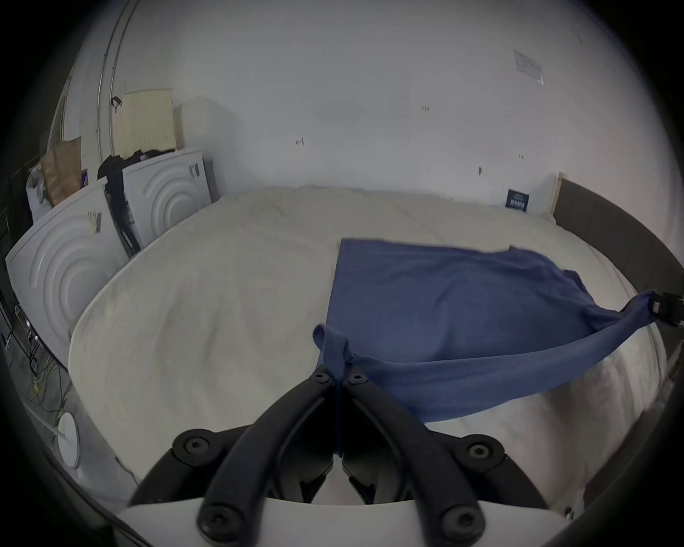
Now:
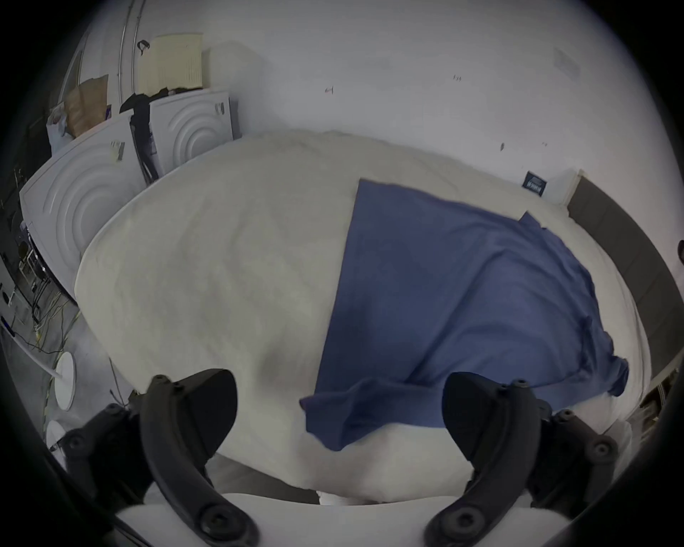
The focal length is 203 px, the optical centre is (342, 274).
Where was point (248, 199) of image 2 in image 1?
[220, 292]
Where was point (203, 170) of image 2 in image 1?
[178, 247]
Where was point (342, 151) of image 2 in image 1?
[318, 211]
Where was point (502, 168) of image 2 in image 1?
[483, 192]
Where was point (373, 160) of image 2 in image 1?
[350, 219]
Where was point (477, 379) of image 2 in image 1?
on the gripper
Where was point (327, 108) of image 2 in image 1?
[300, 160]
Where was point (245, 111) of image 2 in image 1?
[221, 170]
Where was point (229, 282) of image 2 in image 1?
[210, 405]
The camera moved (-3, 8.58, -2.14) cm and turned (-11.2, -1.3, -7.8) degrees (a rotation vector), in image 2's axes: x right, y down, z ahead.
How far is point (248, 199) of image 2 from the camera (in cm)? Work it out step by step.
Same point in image 1: (220, 292)
Lens distortion: too large to triangulate
Depth ≈ 35.4 cm
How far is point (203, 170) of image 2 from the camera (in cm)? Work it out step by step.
Same point in image 1: (178, 247)
Lens distortion: too large to triangulate
Depth ≈ 48.0 cm
